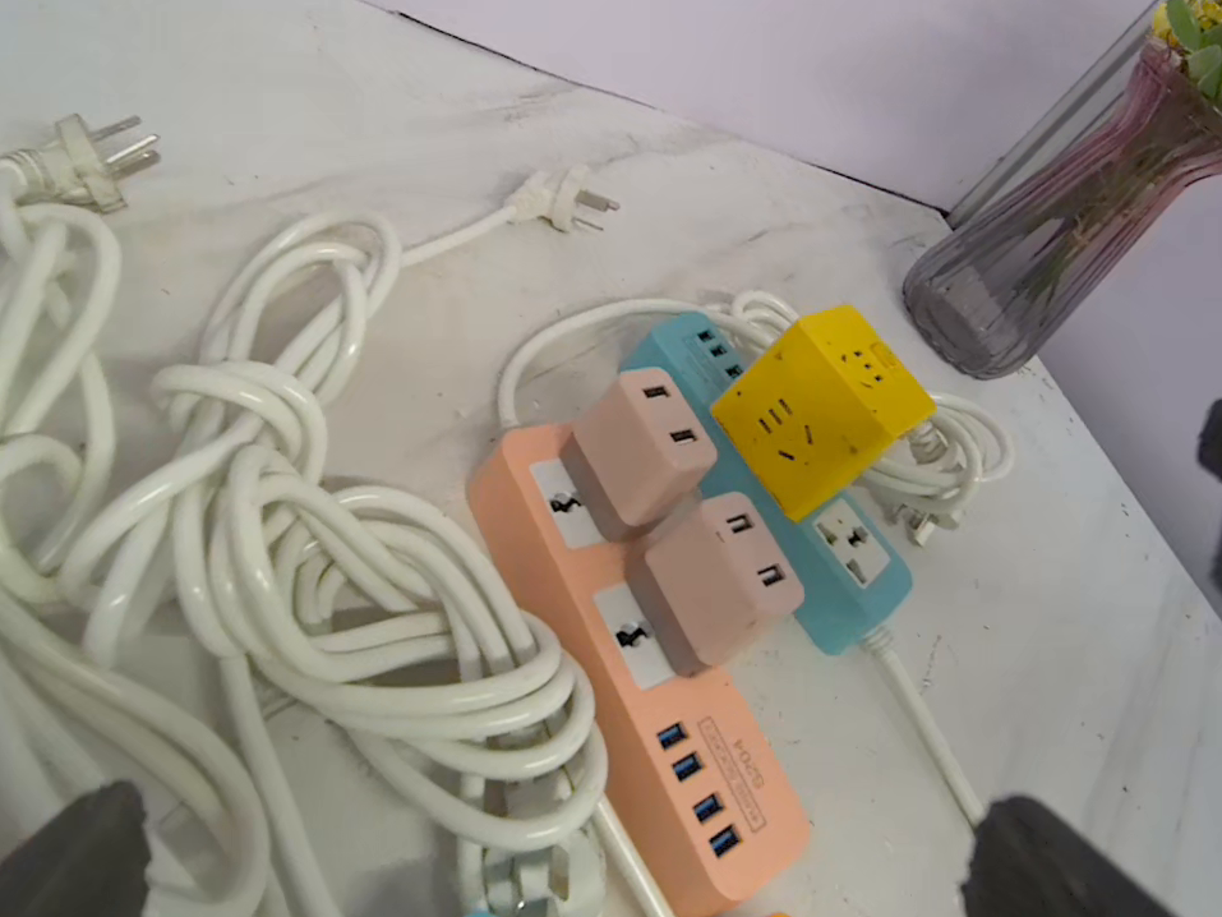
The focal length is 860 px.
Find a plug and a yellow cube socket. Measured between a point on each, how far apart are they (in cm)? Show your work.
Plug: at (713, 574), depth ≈ 29.0 cm
Yellow cube socket: at (833, 397), depth ≈ 36.0 cm
Offset across the image ≈ 8.1 cm
Depth offset = 36.0 - 29.0 = 7.0 cm
Straight-line distance = √(offset across the image² + depth offset²) = √(8.1² + 7.0²) = 10.7 cm
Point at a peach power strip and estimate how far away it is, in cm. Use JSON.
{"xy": [696, 780], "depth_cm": 27.4}
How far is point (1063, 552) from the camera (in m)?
0.548
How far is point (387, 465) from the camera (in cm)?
32.3
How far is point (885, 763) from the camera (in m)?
0.359
